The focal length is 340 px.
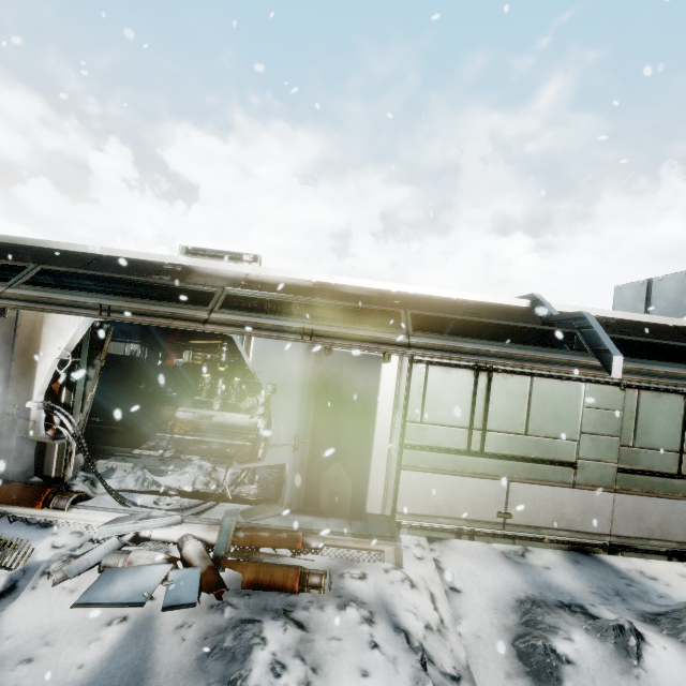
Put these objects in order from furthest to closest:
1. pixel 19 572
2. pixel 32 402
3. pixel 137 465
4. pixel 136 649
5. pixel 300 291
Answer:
pixel 300 291 → pixel 137 465 → pixel 32 402 → pixel 19 572 → pixel 136 649

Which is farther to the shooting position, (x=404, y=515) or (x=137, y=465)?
(x=137, y=465)

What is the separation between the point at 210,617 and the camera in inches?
140

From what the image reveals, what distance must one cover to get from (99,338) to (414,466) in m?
5.72

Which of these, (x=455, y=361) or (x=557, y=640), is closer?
(x=557, y=640)

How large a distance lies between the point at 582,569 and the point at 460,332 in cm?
720

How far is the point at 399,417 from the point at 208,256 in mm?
8715

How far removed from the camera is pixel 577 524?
5.70m

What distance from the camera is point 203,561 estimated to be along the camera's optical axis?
13.4ft

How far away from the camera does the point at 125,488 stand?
561cm

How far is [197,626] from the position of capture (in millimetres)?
3461

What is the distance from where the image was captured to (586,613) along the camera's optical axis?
4.08m

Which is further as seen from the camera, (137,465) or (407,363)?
(137,465)

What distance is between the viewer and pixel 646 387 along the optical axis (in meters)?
5.77

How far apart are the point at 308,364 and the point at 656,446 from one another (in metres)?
5.99

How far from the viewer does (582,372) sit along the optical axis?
607 cm

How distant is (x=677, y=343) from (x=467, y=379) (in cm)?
496

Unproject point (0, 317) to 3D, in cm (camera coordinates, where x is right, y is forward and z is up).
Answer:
(-569, 570, 42)

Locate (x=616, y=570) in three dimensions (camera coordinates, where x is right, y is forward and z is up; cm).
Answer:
(425, 533, -354)

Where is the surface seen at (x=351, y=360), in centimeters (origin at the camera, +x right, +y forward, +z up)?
(14, 578, -30)

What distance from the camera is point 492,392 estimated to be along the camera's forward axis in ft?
18.7

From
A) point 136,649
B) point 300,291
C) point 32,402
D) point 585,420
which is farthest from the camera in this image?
point 300,291

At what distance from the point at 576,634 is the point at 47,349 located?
25.3ft
